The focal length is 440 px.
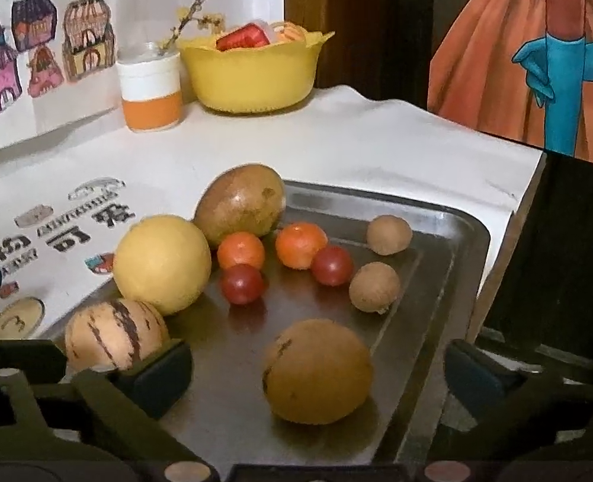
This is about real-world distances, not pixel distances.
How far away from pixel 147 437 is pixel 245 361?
15.7cm

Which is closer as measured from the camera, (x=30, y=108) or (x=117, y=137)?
(x=30, y=108)

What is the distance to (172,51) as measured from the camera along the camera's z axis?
0.503 metres

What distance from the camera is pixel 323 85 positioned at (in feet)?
2.244

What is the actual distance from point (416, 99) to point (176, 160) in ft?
1.832

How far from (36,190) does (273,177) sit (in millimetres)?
275

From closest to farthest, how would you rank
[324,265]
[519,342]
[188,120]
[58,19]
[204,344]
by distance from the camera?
[204,344] < [324,265] < [58,19] < [188,120] < [519,342]

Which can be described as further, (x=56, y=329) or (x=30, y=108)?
(x=30, y=108)

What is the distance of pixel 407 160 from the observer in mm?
444

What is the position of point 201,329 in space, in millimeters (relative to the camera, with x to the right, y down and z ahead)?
(-53, 49, 239)

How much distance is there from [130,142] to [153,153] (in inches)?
2.25

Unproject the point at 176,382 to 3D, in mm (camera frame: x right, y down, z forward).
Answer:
(-35, 41, 120)

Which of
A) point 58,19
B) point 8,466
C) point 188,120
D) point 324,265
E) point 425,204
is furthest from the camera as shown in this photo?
point 188,120

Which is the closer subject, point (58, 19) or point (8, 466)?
point (8, 466)

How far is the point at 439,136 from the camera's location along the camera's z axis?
1.660 feet

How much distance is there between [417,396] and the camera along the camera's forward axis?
0.189 metres

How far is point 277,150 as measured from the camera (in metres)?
0.470

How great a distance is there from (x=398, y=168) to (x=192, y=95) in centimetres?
36.2

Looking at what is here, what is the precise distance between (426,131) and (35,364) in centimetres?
49.8

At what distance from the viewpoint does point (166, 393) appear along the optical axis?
11.4 centimetres

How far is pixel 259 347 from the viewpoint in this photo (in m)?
0.227

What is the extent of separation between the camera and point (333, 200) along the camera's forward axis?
1.122ft

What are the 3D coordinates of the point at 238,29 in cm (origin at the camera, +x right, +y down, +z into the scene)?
(-7.8, -27.4, 52.8)
